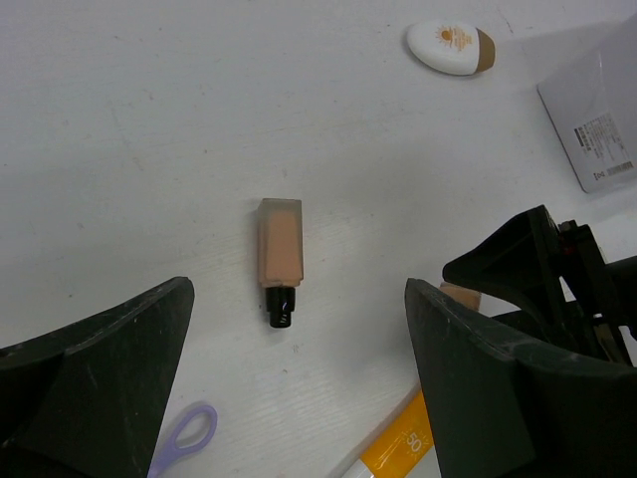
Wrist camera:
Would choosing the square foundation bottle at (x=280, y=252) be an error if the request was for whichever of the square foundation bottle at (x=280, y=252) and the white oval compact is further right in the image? Yes
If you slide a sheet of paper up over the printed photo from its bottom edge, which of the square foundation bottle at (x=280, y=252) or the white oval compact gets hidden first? The square foundation bottle
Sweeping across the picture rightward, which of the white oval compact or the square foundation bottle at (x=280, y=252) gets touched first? The square foundation bottle
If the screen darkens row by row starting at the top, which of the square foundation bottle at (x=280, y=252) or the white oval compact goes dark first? The white oval compact
